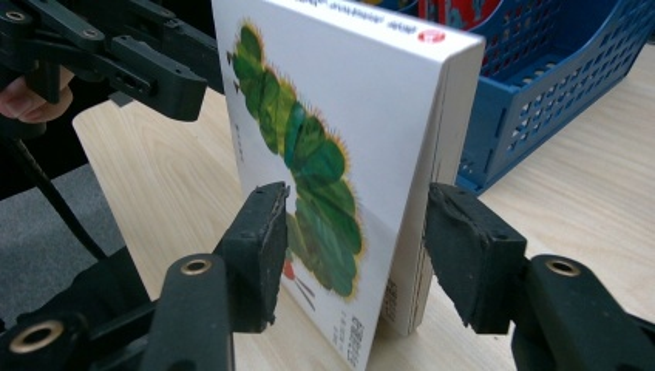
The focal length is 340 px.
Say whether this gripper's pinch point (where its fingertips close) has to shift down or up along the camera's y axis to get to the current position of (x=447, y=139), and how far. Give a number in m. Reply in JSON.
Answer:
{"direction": "up", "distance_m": 0.022}

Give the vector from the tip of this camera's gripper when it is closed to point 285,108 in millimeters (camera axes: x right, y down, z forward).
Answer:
(-27, -40, 34)

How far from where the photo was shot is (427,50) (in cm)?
9.1

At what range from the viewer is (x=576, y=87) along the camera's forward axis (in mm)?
283

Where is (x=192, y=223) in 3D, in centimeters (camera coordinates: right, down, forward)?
(-11.7, 3.4, 29.1)

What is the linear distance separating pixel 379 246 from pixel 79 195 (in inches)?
58.58

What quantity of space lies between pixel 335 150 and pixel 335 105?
1.8 cm

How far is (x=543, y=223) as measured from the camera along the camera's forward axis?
25.0 cm

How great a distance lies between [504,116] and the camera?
225mm

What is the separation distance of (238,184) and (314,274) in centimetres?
15.6

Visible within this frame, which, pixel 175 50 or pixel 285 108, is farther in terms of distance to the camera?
pixel 175 50

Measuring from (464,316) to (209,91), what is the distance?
44.6cm

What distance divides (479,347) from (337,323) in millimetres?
86

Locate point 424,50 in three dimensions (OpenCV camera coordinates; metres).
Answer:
(0.026, -0.037, 0.091)

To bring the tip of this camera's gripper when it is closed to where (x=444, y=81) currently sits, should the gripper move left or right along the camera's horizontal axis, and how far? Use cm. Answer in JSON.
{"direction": "right", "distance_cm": 2.3}

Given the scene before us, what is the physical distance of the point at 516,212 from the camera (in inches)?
10.25

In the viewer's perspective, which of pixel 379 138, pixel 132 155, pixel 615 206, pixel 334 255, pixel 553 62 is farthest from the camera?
pixel 553 62

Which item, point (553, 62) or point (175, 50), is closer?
point (175, 50)

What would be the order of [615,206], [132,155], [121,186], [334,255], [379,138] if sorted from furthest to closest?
[132,155] > [121,186] > [615,206] > [334,255] > [379,138]

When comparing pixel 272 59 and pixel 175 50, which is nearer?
pixel 272 59

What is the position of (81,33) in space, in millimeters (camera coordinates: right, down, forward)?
(-97, -60, 131)

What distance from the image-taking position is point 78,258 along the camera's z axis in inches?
41.70

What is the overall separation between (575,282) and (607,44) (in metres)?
0.31

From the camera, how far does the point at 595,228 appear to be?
24.3cm

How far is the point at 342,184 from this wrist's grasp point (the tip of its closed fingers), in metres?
0.03

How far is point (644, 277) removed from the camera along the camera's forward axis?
21.4cm

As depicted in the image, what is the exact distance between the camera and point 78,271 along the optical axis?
3.361 feet
